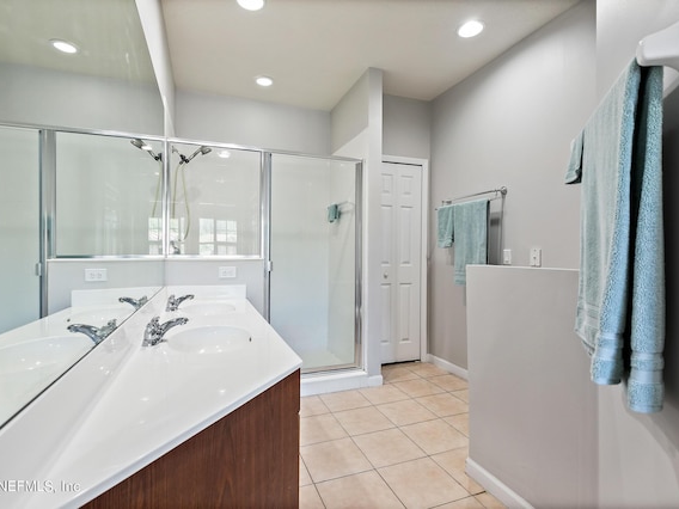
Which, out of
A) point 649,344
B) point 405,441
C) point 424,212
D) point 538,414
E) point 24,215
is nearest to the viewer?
point 24,215

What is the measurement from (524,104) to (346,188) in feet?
5.01

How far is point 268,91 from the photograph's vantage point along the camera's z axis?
10.4 feet

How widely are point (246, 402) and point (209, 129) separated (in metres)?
3.07

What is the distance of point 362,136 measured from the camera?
2894mm

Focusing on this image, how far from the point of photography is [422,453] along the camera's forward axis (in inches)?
74.6

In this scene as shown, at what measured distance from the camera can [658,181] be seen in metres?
0.71

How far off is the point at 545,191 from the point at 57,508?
2690mm

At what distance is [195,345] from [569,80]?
2.66m

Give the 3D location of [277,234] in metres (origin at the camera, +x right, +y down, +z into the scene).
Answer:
(-0.62, -0.19, 3.25)

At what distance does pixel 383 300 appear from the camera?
333cm

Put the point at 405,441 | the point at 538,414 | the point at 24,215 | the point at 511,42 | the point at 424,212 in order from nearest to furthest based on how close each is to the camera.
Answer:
the point at 24,215
the point at 538,414
the point at 405,441
the point at 511,42
the point at 424,212

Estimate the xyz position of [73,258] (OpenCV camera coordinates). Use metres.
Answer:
(-0.61, 0.01, 0.74)

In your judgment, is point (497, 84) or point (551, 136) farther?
point (497, 84)

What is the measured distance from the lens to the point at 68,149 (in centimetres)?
72

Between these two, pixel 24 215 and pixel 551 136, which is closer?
pixel 24 215

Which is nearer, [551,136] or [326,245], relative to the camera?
[551,136]

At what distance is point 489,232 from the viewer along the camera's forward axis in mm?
2734

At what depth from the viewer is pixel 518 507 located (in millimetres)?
1439

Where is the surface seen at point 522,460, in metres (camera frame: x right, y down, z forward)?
(0.78, 0.88, 1.43)

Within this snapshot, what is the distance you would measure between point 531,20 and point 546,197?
1.20 metres

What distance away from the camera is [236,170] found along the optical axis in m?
3.10

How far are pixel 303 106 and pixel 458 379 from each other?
310cm
